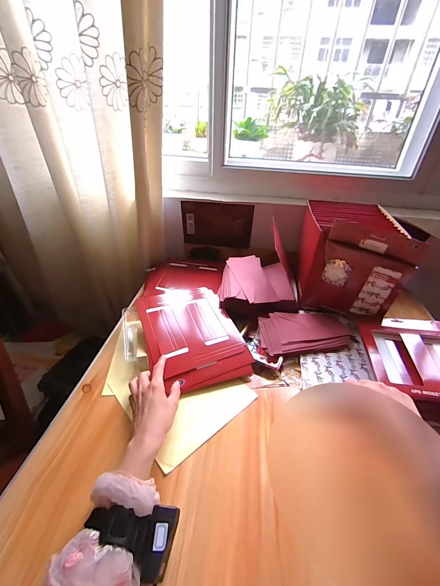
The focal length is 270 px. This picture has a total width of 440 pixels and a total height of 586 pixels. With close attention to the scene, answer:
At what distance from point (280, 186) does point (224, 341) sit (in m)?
0.62

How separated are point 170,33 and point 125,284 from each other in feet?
3.41

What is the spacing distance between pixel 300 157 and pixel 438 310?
48.26 inches

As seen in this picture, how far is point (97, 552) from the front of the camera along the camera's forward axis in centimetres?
29.6

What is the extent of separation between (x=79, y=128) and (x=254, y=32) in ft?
2.99

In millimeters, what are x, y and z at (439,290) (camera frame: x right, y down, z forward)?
(1193, -14, 1461)

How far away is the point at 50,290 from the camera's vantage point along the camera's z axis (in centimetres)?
108.6

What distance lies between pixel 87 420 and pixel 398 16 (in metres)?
1.61

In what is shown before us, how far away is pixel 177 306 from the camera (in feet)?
2.21

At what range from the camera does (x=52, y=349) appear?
44.13 inches

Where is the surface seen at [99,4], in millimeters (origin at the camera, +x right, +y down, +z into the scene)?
(-245, -588, 547)

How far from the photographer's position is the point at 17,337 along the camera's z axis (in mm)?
1097

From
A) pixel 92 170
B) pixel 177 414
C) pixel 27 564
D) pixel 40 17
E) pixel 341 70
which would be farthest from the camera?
pixel 341 70

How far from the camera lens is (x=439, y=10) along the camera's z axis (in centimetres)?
96.9

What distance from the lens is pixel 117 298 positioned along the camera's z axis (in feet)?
3.38

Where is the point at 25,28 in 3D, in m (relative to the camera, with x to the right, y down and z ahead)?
(-0.438, -0.595, 0.604)

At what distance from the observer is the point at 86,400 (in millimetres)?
510

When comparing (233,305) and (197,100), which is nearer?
(233,305)

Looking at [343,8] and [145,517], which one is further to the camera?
[343,8]

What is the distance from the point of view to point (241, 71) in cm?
119.2

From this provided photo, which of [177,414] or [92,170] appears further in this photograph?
[92,170]

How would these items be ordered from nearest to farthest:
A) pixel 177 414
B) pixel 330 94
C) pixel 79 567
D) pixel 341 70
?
pixel 79 567 < pixel 177 414 < pixel 330 94 < pixel 341 70

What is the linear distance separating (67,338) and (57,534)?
91.4 cm
